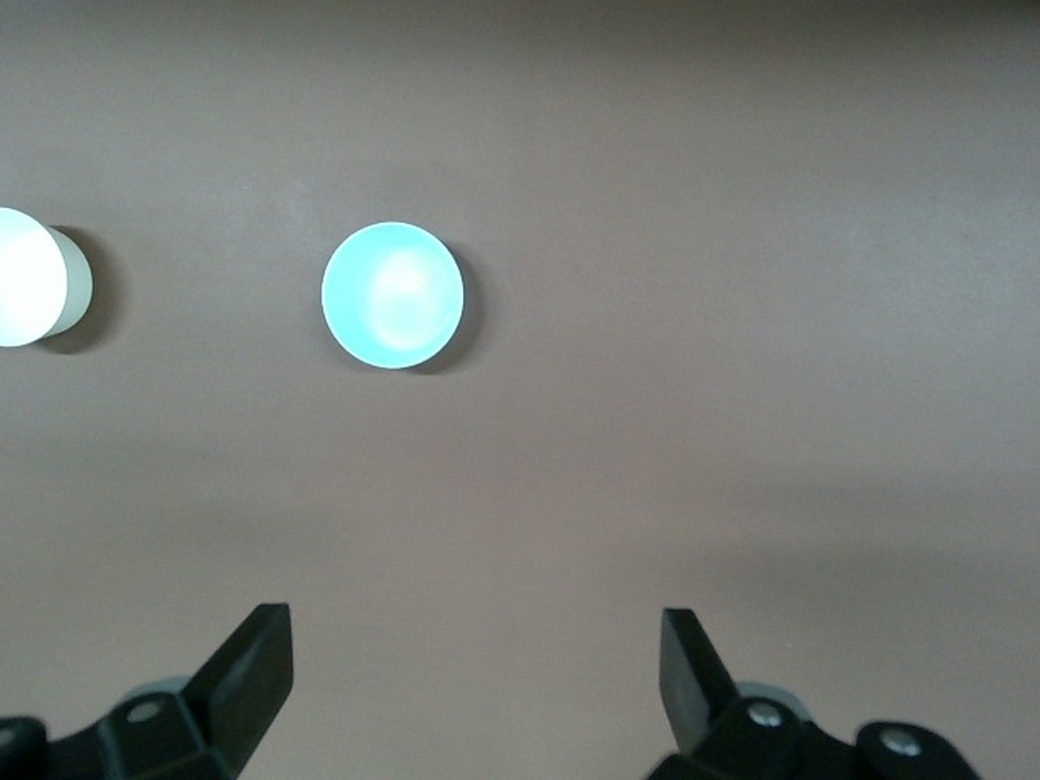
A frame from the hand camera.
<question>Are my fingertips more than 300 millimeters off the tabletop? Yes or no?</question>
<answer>yes</answer>
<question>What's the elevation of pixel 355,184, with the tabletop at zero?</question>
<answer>0 millimeters</answer>
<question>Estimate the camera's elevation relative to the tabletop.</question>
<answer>560 millimeters</answer>
